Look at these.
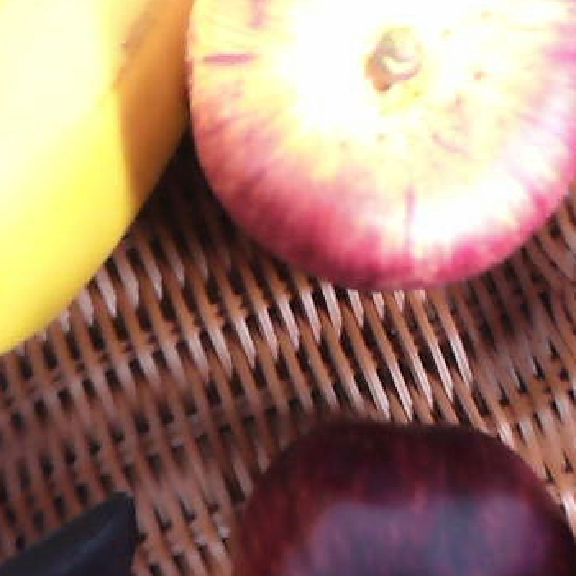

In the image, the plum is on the right.
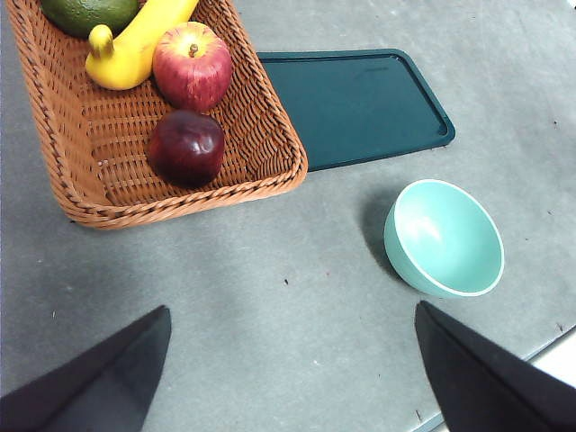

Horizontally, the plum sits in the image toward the left.
